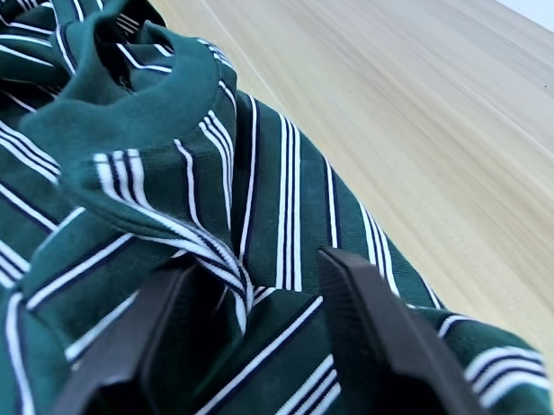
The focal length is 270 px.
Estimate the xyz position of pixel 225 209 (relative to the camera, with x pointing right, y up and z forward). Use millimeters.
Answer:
(-21, -1, 109)

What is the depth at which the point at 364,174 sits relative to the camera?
0.192 meters

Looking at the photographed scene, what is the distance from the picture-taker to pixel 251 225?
0.132m

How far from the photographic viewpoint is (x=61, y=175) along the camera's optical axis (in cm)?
7.9

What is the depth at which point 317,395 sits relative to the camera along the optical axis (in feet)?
0.332

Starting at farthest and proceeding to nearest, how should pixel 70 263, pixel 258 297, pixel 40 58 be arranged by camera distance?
1. pixel 40 58
2. pixel 258 297
3. pixel 70 263

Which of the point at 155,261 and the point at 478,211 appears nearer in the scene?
the point at 155,261

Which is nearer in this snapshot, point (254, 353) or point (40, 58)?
point (254, 353)

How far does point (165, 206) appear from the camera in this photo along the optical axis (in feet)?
0.295

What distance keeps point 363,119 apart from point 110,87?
180 mm

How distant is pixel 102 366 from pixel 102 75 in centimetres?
13.1

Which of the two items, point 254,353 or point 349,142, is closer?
point 254,353

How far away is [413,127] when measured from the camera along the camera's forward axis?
0.231 meters

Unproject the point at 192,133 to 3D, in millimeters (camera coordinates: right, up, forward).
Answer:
(-31, 27, 102)

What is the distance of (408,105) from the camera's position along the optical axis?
24.9 centimetres

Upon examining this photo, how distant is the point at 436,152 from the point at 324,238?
0.142 metres

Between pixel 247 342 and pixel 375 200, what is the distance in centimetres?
12.0

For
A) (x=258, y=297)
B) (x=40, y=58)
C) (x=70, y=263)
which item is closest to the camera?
(x=70, y=263)

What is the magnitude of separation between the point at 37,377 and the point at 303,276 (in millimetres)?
95

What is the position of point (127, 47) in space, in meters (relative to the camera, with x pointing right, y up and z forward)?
(-0.080, 0.086, 0.150)

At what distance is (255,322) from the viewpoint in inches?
4.26

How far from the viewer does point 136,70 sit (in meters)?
0.139

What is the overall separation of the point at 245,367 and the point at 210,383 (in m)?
0.013
